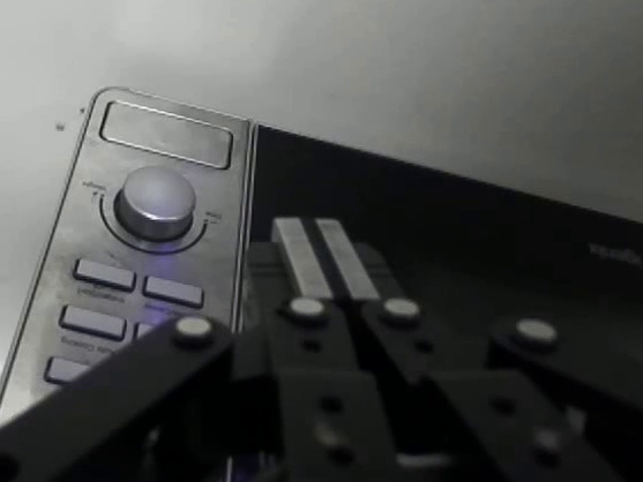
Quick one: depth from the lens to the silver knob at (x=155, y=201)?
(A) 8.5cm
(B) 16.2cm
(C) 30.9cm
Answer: (C)
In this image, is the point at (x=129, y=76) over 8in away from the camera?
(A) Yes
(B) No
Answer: (A)
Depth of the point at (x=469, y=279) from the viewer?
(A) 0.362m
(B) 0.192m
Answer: (A)
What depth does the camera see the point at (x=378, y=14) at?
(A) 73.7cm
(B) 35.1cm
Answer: (B)
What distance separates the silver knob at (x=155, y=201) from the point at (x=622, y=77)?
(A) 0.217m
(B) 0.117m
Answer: (A)
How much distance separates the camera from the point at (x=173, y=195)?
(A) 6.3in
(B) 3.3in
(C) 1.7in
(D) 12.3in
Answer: (D)
